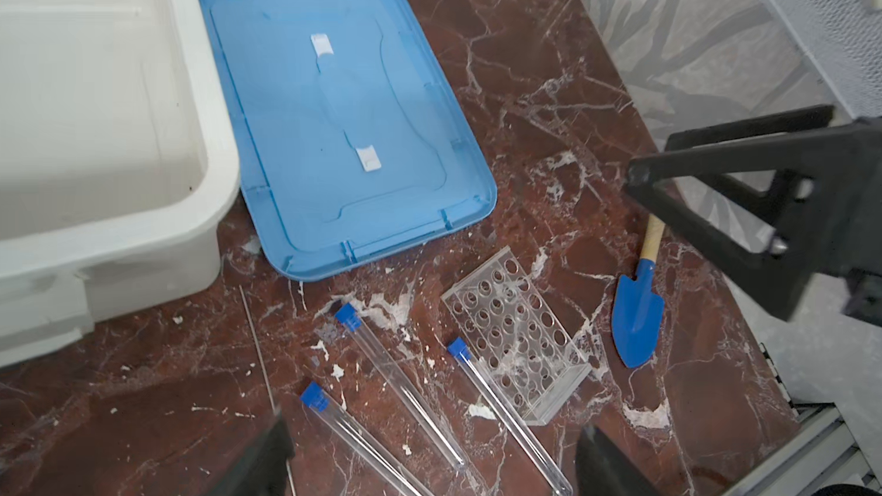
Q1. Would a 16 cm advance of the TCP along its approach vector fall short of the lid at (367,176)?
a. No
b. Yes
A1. b

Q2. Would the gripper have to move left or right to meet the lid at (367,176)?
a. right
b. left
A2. b

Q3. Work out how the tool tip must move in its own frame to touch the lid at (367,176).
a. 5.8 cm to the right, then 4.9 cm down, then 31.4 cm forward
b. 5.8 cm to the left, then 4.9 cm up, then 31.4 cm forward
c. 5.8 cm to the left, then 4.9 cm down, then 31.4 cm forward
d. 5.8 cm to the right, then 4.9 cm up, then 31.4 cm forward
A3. c

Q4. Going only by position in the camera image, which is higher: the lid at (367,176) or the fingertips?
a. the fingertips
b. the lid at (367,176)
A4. b

